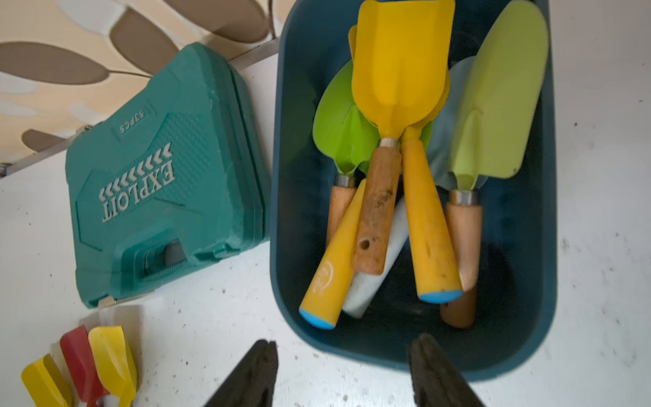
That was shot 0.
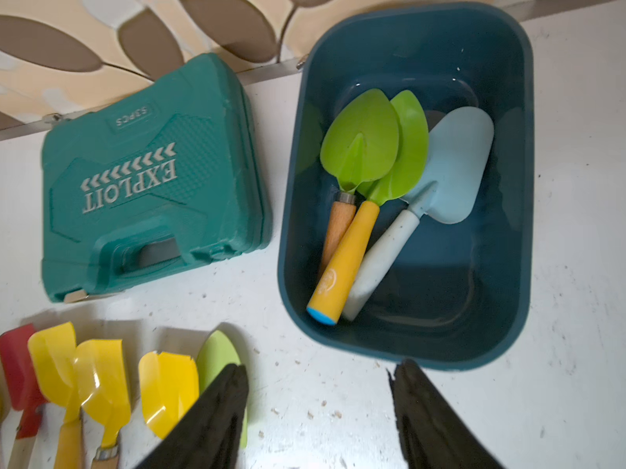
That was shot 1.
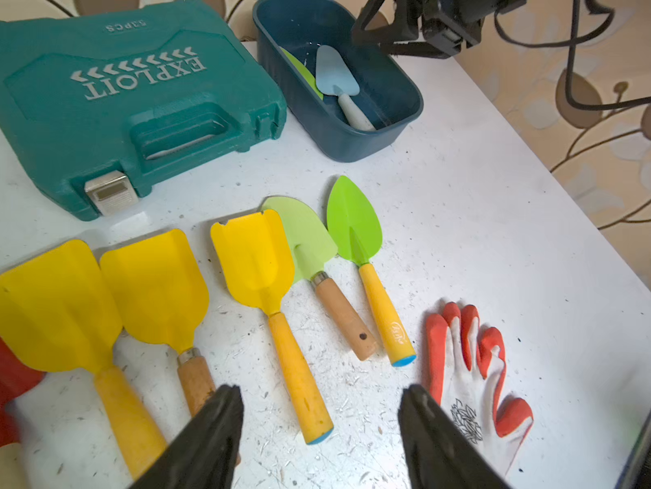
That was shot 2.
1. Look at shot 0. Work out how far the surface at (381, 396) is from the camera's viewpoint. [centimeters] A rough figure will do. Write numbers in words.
twenty-one centimetres
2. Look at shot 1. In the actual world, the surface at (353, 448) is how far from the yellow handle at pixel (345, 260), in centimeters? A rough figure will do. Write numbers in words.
sixteen centimetres
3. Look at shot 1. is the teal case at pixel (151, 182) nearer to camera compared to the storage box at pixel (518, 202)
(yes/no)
no
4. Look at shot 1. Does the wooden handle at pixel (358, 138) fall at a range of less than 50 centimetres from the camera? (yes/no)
yes
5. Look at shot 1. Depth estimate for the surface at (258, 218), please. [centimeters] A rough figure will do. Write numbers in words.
twenty-four centimetres
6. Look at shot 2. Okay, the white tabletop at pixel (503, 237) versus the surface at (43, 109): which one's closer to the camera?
the surface at (43, 109)
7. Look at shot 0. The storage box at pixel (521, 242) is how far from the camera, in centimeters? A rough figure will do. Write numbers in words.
fifteen centimetres
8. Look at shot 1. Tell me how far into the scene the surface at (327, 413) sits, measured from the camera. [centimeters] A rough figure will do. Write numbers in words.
twenty-four centimetres
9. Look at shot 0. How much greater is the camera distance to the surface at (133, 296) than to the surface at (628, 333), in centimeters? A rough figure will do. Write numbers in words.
fourteen centimetres
